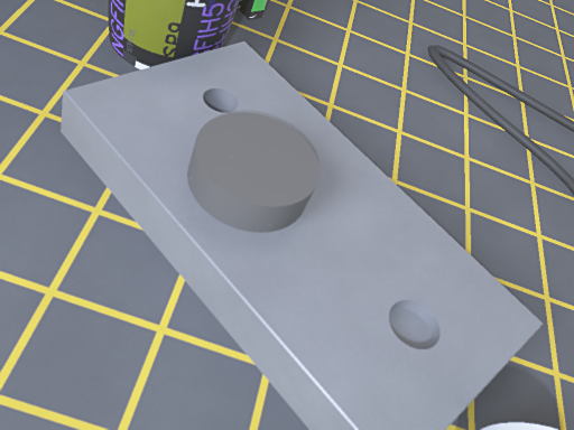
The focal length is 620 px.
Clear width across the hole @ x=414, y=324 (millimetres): 21
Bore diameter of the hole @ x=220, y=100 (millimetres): 16
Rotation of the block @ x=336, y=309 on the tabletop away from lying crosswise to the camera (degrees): 47
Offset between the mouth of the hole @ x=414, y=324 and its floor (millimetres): 6
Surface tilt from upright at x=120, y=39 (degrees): 7
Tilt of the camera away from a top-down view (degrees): 44
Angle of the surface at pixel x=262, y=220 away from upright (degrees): 0
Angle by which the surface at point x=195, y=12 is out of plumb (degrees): 1
